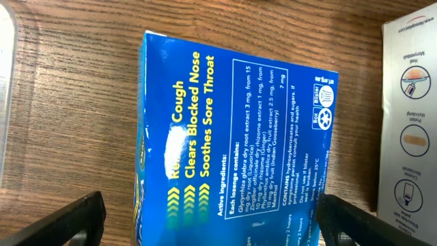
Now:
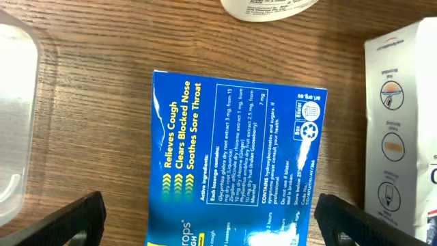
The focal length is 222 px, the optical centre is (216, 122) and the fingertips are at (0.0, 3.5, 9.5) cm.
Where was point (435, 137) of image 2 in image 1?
out of view
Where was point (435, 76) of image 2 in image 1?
out of view
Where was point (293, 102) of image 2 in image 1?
[311, 86]
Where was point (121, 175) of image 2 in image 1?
[110, 169]
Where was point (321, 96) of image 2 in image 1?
[334, 80]
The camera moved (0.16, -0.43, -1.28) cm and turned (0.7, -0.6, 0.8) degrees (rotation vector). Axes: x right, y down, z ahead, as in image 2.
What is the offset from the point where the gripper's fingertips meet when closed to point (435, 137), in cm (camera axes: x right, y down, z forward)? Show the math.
Match in image 1: out of view, so can't triangulate
Depth ≈ 9.6 cm
Right of the camera = (x − centre x) × depth ÷ focal length = (435 − 216) × 9.6 ÷ 222 = 9.5 cm
Down from the camera = (y − centre y) × depth ÷ focal length = (137 − 122) × 9.6 ÷ 222 = 0.6 cm
From the fingertips = (right, down, depth) − fingertips = (9.5, 0.6, 9.6) − (0.0, 3.5, 9.5) = (9.5, -2.9, 0.1) cm
Between the fingers? no
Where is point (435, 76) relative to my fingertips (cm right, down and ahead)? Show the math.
Match in image 1: out of view, so can't triangulate
Depth ≈ 9.4 cm
Right of the camera = (x − centre x) × depth ÷ focal length = (435 − 216) × 9.4 ÷ 222 = 9.3 cm
Down from the camera = (y − centre y) × depth ÷ focal length = (76 − 122) × 9.4 ÷ 222 = -1.9 cm
From the fingertips = (right, down, depth) − fingertips = (9.3, -1.9, 9.4) − (0.0, 3.5, 9.5) = (9.3, -5.4, -0.1) cm
Between the fingers? no
